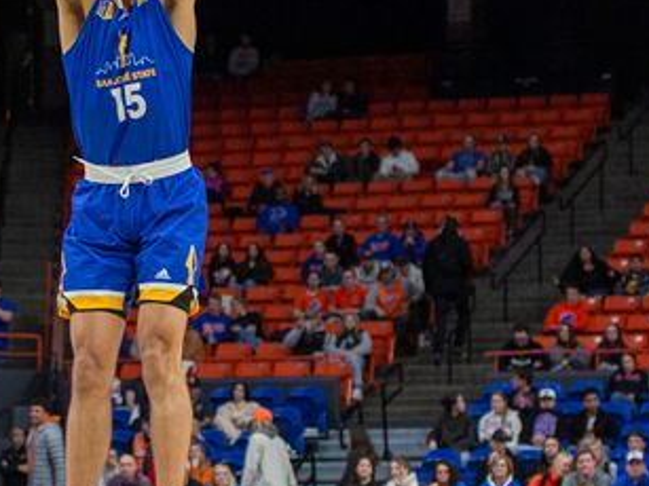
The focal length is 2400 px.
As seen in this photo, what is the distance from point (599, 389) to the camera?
2599 cm

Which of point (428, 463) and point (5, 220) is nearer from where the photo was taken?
point (428, 463)

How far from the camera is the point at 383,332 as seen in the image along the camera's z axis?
2900cm

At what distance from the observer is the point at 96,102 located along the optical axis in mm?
9556

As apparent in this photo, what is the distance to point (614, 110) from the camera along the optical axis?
34.4 m

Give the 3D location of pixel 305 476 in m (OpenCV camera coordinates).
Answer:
(-0.21, 2.56, 26.46)

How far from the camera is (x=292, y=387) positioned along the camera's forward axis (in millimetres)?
27776

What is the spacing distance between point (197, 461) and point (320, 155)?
8.91m

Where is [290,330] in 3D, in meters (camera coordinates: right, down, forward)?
(-0.40, 1.04, 28.58)

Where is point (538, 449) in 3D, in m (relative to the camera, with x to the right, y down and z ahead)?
(2.13, 2.06, 24.27)

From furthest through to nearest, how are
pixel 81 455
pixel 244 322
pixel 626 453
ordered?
1. pixel 244 322
2. pixel 626 453
3. pixel 81 455

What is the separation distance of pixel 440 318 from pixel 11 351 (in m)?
5.30

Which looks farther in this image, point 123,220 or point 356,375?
point 356,375

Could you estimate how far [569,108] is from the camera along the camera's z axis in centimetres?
3371

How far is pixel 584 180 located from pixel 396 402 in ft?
17.8

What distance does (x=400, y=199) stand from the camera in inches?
1235

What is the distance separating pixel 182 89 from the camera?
9.59 meters

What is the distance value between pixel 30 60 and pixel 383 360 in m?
10.6

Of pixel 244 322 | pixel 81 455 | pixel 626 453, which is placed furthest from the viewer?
pixel 244 322

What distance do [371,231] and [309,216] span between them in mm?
991

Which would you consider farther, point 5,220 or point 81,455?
point 5,220

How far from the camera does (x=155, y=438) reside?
955 cm

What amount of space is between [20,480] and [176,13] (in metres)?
16.4
